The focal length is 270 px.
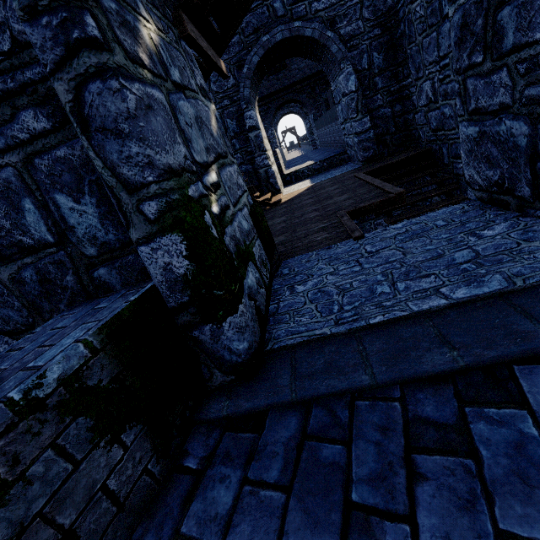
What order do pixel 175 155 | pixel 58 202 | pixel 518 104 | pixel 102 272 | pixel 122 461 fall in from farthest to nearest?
pixel 518 104 > pixel 102 272 > pixel 58 202 > pixel 175 155 > pixel 122 461

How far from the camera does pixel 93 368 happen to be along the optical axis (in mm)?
1481

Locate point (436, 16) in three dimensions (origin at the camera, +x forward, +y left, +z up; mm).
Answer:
(5645, -3484, 5301)

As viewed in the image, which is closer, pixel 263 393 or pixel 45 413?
pixel 45 413

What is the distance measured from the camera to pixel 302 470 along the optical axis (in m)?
1.47

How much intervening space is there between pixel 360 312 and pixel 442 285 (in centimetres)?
71

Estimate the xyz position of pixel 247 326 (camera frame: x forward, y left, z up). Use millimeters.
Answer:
(2172, 180, -458)

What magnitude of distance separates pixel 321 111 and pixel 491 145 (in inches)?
727

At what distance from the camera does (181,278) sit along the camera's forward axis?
1889 mm

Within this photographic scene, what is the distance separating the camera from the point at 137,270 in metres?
2.12

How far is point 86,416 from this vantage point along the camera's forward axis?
1412 mm

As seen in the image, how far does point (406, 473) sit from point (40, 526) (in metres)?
1.67

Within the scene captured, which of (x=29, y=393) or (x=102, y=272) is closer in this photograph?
(x=29, y=393)

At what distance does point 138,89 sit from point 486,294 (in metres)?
2.72

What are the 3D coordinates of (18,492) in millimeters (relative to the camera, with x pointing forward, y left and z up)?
(1139, 1062, -938)

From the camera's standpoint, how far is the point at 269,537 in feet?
4.17

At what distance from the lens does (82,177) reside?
6.04 ft

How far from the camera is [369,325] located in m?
2.19

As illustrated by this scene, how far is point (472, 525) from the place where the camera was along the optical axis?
42.2 inches

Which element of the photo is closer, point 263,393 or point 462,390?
point 462,390

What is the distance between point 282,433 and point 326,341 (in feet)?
2.60

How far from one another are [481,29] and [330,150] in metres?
11.9

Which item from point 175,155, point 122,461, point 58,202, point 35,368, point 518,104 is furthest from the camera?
point 518,104
